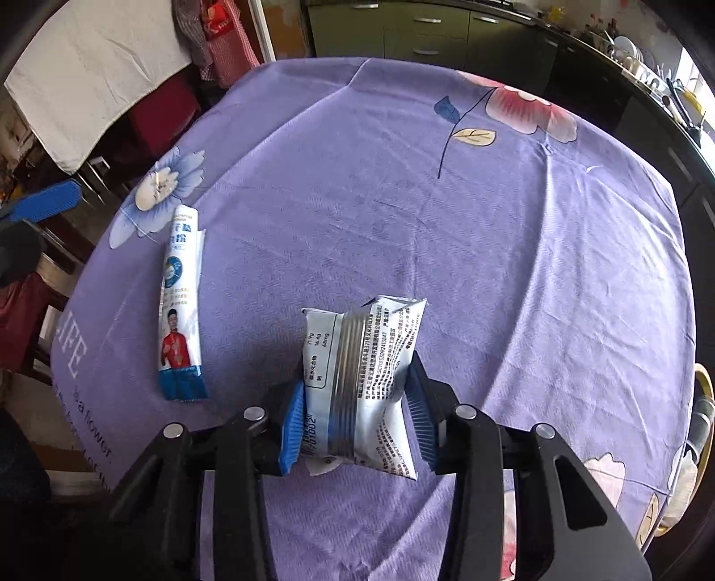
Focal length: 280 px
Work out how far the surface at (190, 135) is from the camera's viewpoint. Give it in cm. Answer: approx. 26.1 centimetres
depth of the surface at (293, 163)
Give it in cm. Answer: approx. 20.8 centimetres
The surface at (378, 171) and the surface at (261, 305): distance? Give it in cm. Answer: approx. 13.0 centimetres
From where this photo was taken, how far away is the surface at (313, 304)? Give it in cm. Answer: approx. 15.4 centimetres
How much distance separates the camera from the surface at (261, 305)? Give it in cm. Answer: approx. 15.7 centimetres
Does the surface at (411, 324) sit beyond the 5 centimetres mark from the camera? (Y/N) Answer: Y
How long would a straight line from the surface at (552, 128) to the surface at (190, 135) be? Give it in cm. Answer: approx. 43.5 centimetres
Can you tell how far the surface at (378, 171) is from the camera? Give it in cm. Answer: approx. 19.5 centimetres
